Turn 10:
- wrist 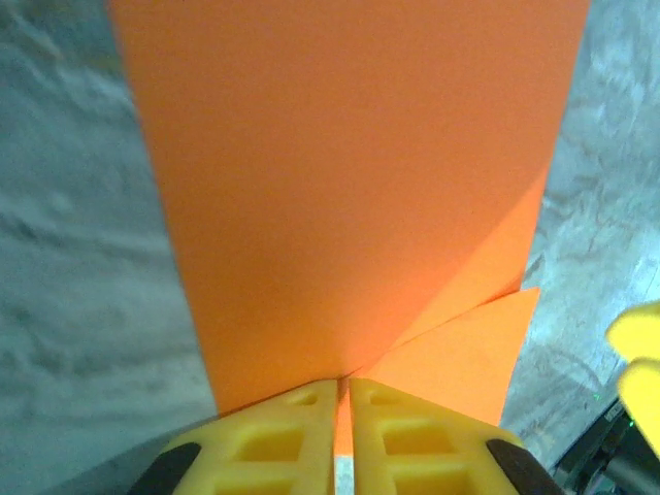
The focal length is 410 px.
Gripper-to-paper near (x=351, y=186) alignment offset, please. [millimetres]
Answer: right by 2 mm; up by 50 mm
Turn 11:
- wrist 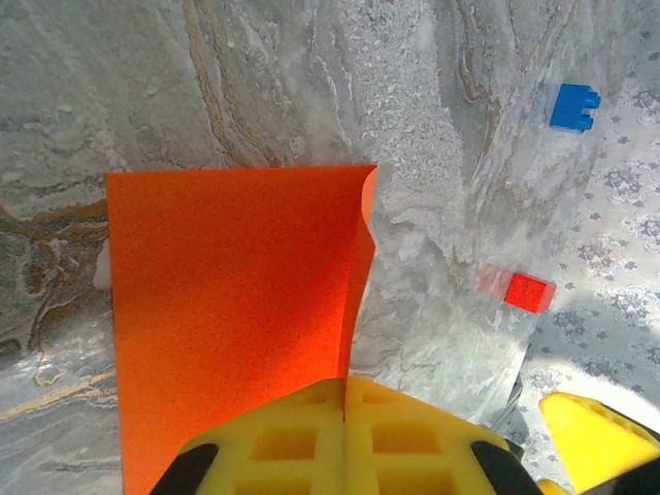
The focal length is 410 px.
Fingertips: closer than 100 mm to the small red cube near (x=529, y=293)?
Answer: no
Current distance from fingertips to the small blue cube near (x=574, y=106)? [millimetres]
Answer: approx. 308 mm
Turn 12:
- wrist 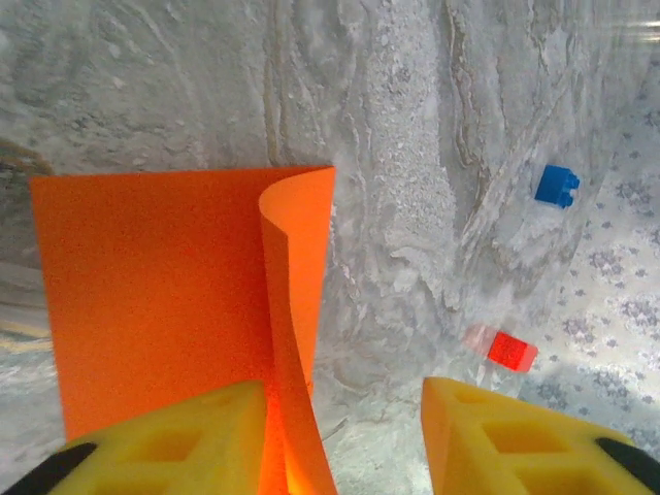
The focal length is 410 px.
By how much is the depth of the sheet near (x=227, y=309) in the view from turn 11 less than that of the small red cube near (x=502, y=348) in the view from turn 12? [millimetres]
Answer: 281 mm
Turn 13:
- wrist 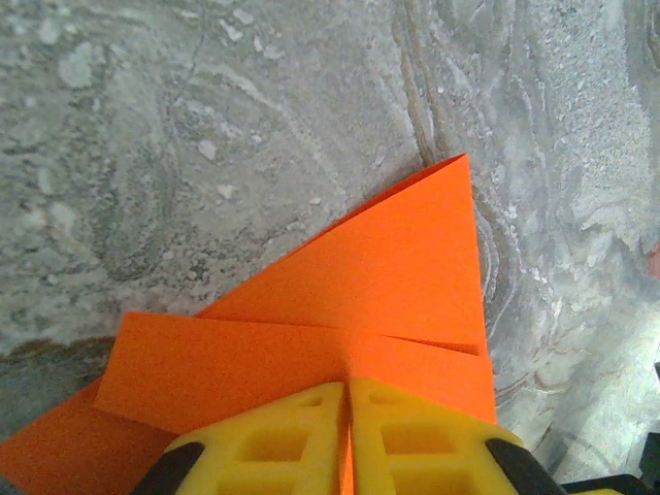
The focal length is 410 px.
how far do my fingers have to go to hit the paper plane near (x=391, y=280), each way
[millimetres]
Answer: right by 11 mm; up by 28 mm; forward by 7 mm
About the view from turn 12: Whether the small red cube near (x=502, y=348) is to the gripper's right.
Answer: yes
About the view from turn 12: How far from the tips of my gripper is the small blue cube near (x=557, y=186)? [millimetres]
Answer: approx. 327 mm
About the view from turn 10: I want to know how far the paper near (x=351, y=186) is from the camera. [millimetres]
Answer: approx. 72 mm
